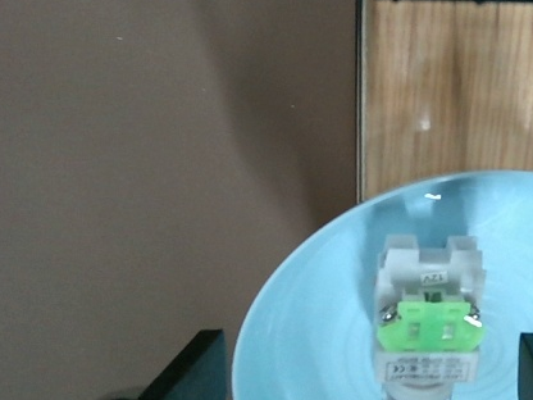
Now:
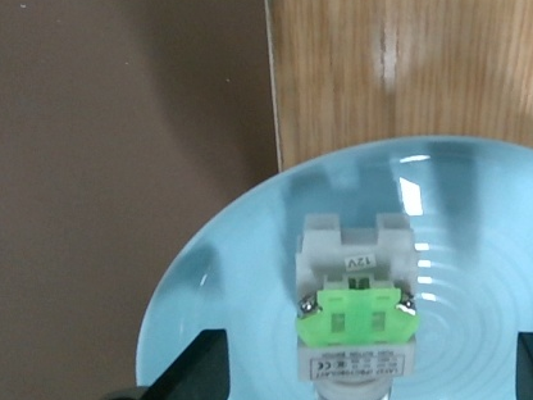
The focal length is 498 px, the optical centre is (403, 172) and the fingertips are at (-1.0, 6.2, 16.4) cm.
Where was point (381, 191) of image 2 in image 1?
[451, 216]
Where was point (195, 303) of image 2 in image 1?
[282, 310]
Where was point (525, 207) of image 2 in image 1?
out of view
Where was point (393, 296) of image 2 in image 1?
[463, 309]
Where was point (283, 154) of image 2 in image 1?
[367, 181]
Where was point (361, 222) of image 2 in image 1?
[433, 243]
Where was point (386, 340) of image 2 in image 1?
[454, 348]
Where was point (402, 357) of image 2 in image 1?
[468, 364]
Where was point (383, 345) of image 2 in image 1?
[451, 353]
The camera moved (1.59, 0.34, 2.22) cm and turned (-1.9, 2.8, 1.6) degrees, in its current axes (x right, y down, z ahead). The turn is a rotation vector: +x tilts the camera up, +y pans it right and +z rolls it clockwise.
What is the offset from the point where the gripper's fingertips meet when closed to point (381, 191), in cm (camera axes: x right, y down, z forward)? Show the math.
In image 1: (451, 216)
Lens distortion: small
With the camera's turn undone = (451, 216) rotated by (1.9, -2.8, -1.6) degrees = (427, 198)
Disparity in x = 427 - 381 = 46 px
Pixels from centre = 427 - 403 = 24 px
Depth = (focal length * move right - pixels from centre * move ahead) / disparity = (498 * 1.59 - 24 * 2.22) / 46 = (791.82 - 53.28) / 46 = 738.54 / 46 = 16.1 cm
Right of the camera = (x - centre x) * depth / focal length = (381 - 403) * 16.1 / 498 = -0.7 cm
Down from the camera = (y - centre y) * depth / focal length = (191 - 172) * 16.1 / 498 = 0.6 cm
Offset = (right, down, depth) - fingertips = (-0.7, 0.6, 16.1) - (-1.0, 6.2, 16.4) = (0.3, -5.6, -0.3) cm
Between the fingers? no
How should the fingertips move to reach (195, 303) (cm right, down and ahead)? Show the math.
In image 1: (282, 310)
Lens distortion: small
With the camera's turn undone = (282, 310) rotated by (1.9, -2.8, -1.6) degrees = (261, 298)
Disparity in x = 261 - 195 = 66 px
Pixels from centre = 261 - 403 = -142 px
Depth = (focal length * move right - pixels from centre * move ahead) / disparity = (498 * 1.59 - (-142) * 2.22) / 66 = (791.82 - (-315.24)) / 66 = 1107.06 / 66 = 16.8 cm
Right of the camera = (x - centre x) * depth / focal length = (195 - 403) * 16.8 / 498 = -7.0 cm
Down from the camera = (y - centre y) * depth / focal length = (303 - 172) * 16.8 / 498 = 4.4 cm
Offset = (right, down, depth) - fingertips = (-7.0, 4.4, 16.8) - (-1.0, 6.2, 16.4) = (-6.0, -1.8, 0.4) cm
Between the fingers? no
